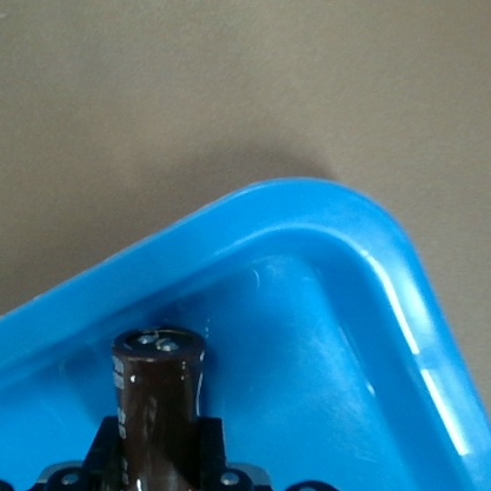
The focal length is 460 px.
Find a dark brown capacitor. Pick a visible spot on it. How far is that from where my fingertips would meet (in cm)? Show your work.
Where the fingertips would meet: at (161, 460), depth ~ 16.4 cm
Dark brown capacitor: at (158, 430), depth ~ 13.4 cm
Ahead = object depth - fingertip depth = 13.4 - 16.4 = -3.0 cm
Right of the fingertips ~ 0.1 cm
Down from the fingertips ~ -2.0 cm
Distance = sqrt(ahead**2 + right**2 + down**2) = sqrt((-3.0)**2 + 0.1**2 + (-2.0)**2) = 3.6 cm
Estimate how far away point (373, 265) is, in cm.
11.6
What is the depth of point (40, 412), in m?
0.170
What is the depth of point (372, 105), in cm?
13.9
